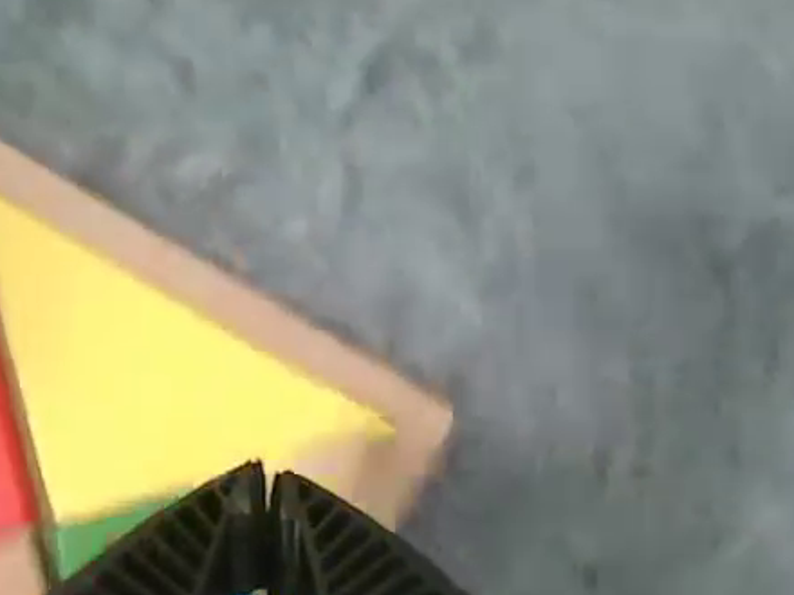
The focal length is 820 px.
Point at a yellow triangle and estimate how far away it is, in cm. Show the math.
Pixel: (147, 375)
Edges: (56, 526), (185, 304)
Apparent span = sqrt((185 - 56)**2 + (526 - 304)**2) = 257 px
Physical span ~ 4.9 cm
Distance = focal length * physical span / apparent span = 820 * 4.9 / 257 = 15.6 cm
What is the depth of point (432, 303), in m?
0.18
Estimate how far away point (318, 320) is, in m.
0.17
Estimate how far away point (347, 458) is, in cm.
16.7
